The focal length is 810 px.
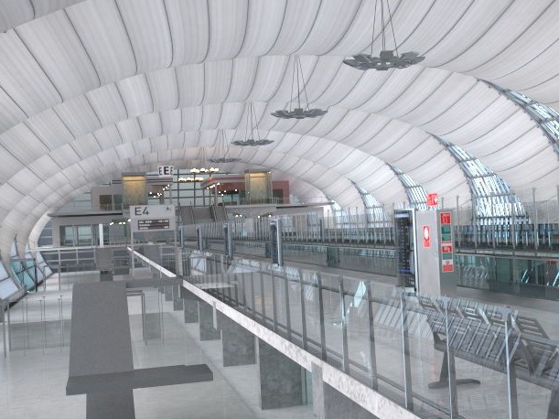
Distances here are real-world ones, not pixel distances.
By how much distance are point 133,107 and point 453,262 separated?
162ft

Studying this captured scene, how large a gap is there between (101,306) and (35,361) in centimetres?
2062

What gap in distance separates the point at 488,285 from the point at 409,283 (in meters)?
1.67

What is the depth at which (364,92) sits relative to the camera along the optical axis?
6429 cm

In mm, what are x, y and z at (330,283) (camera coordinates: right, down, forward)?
(591, 846, 9295)

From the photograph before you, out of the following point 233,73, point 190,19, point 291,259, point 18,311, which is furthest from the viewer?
point 233,73

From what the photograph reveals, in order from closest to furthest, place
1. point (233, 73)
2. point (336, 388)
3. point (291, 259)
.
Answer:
point (336, 388), point (291, 259), point (233, 73)

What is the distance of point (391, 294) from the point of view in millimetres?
7277

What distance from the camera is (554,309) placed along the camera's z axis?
514 inches

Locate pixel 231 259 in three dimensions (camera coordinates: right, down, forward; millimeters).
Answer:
(-958, 1019, 16723)

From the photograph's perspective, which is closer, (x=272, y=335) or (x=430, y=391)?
(x=430, y=391)

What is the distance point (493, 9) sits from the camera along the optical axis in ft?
143

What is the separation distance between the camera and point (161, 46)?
42909 mm

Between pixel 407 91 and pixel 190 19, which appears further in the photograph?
pixel 407 91

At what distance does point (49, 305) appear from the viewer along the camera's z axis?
47.3 m

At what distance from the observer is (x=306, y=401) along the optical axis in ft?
98.1

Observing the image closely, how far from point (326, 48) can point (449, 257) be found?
1355 inches

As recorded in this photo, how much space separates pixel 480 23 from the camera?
44.5 m

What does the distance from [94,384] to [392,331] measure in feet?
48.8

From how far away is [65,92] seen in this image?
43.8 m

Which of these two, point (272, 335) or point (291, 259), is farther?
point (291, 259)

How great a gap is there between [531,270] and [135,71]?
3514 cm

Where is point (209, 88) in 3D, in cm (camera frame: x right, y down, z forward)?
(-515, -908, 6162)
